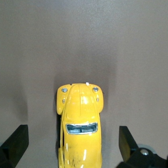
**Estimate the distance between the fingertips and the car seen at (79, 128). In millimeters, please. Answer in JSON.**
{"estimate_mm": 26}

